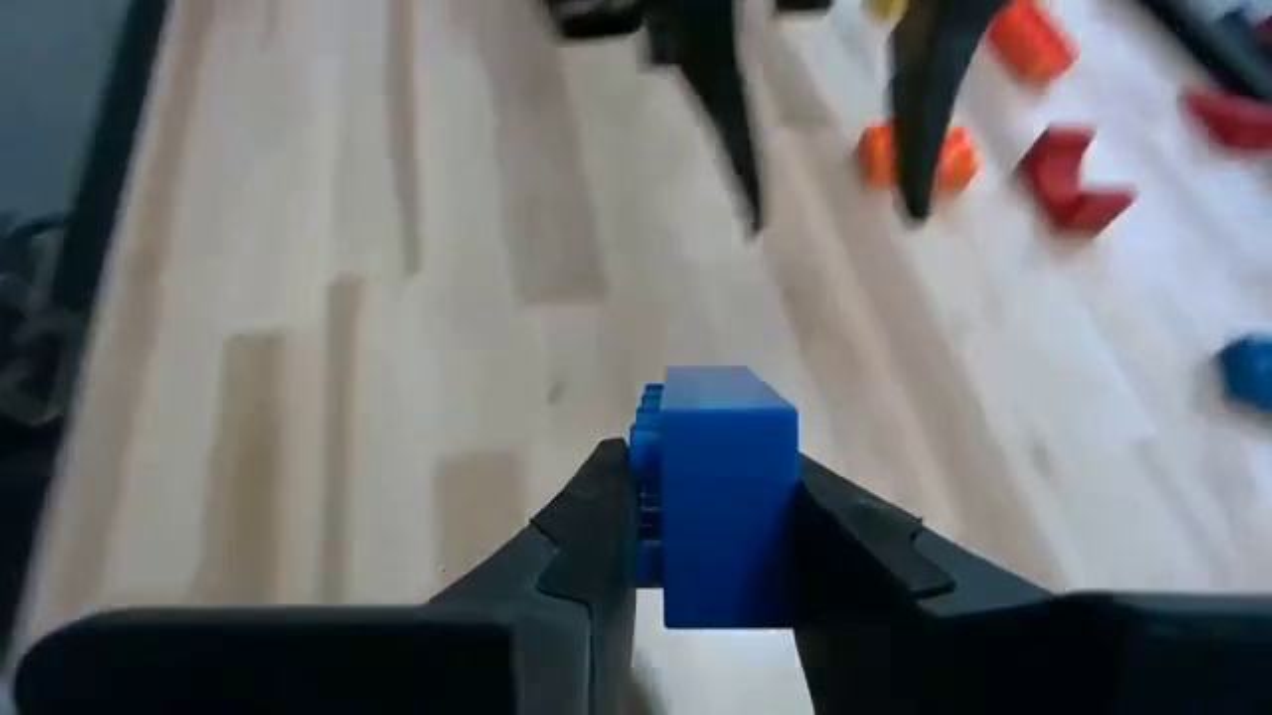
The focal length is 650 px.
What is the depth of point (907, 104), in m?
0.211
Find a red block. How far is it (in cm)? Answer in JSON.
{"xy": [1080, 209], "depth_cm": 37.4}
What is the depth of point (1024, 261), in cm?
37.1
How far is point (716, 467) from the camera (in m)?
0.088
